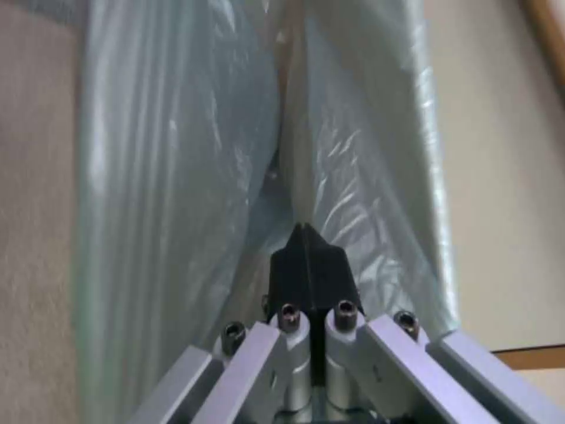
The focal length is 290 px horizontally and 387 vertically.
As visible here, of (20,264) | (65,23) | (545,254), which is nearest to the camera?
(545,254)

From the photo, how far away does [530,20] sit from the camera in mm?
276

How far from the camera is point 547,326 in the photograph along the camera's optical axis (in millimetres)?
256

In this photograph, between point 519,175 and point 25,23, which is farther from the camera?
point 25,23

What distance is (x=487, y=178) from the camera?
301 mm

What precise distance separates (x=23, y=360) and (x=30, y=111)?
0.228 meters

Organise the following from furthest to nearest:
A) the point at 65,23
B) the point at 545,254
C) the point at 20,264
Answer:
the point at 65,23
the point at 20,264
the point at 545,254

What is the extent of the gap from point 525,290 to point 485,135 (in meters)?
0.123

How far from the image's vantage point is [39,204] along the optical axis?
13.62 inches

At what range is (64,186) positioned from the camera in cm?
36.5

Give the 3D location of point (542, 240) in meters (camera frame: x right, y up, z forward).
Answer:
(0.238, -0.019, 0.261)

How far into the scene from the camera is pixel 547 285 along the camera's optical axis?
25.7 centimetres

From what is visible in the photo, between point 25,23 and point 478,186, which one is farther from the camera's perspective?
point 25,23

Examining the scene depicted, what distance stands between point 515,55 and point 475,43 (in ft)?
0.140

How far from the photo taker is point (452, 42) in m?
0.336

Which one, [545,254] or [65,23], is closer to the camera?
[545,254]

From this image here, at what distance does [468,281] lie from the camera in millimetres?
312

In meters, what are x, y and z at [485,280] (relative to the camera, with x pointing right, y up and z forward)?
(0.212, -0.053, 0.299)

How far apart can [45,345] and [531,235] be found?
516 millimetres

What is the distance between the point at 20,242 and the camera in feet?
1.075

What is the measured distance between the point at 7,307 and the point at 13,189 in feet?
0.337

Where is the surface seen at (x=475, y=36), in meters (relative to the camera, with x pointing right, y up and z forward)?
(0.212, 0.147, 0.314)

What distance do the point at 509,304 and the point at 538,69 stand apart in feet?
0.559
